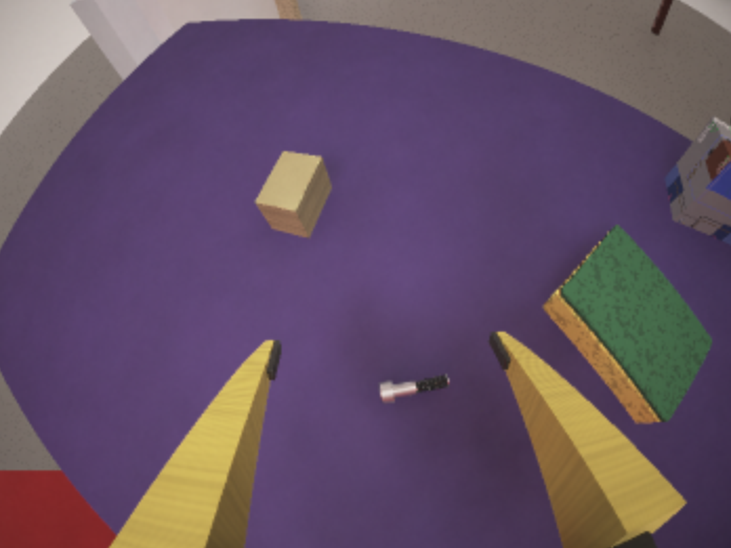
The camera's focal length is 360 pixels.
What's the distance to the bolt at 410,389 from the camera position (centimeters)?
About 18.4 cm.
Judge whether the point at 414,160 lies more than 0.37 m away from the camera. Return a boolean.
False
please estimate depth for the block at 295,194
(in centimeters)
About 20.9 cm.
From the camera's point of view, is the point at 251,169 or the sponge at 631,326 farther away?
The point at 251,169.
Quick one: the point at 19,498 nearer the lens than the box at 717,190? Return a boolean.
False
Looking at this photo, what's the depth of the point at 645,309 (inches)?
About 6.4 in.
